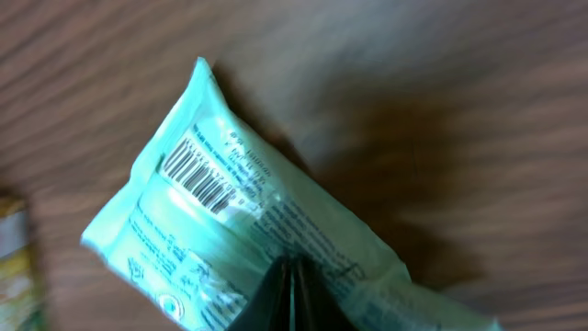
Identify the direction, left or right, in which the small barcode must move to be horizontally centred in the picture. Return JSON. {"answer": "right"}
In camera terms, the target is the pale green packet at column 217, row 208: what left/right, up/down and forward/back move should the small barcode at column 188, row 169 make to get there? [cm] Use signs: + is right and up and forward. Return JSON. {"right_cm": 0.9, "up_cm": -1.2, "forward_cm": 0.0}
